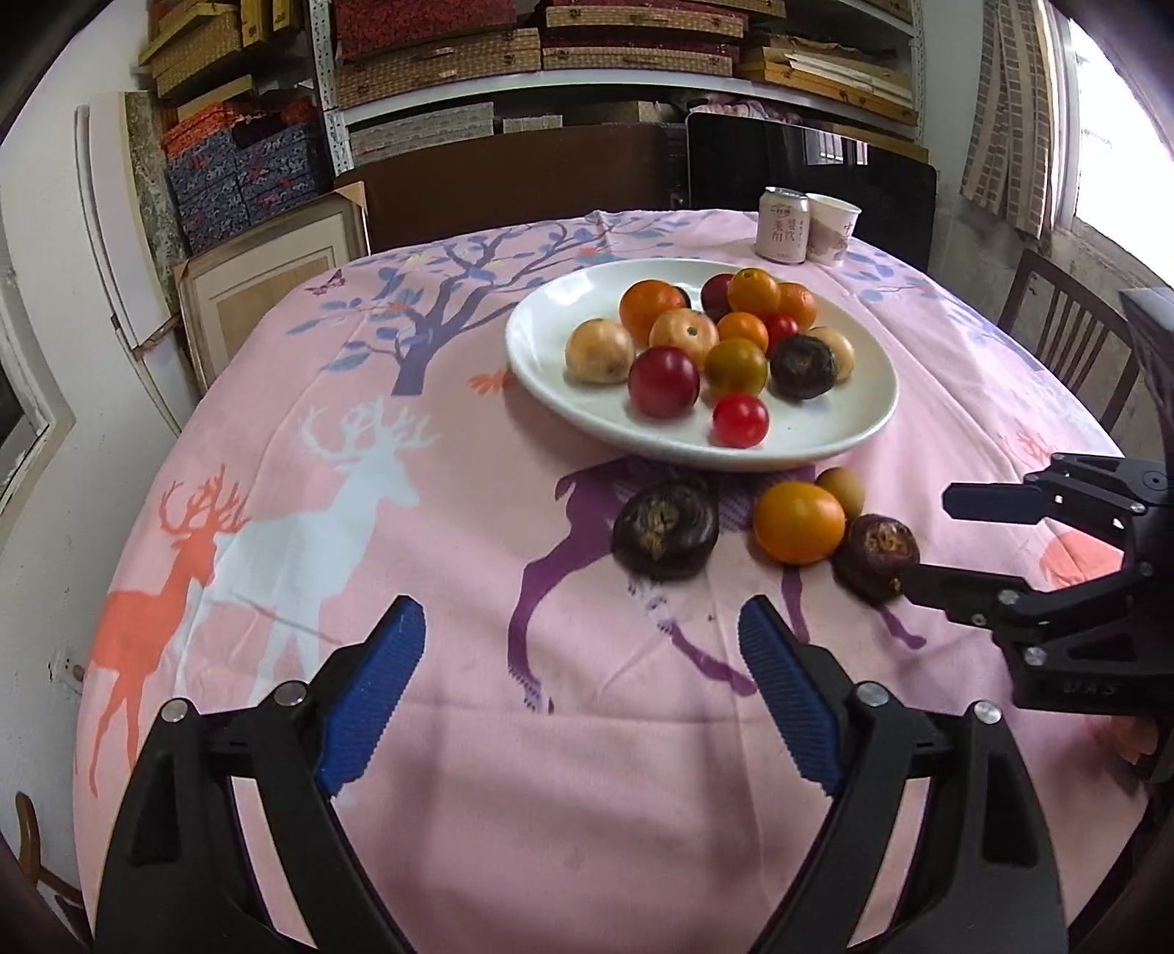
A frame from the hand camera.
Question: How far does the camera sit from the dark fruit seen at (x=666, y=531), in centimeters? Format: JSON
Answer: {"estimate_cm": 18.0}

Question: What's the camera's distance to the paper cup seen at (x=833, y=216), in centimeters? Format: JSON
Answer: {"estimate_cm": 40.6}

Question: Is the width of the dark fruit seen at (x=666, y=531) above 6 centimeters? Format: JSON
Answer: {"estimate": false}

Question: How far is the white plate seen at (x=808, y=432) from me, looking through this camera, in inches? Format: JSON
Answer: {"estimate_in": 9.1}

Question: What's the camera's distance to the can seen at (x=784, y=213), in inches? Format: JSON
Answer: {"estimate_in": 16.3}

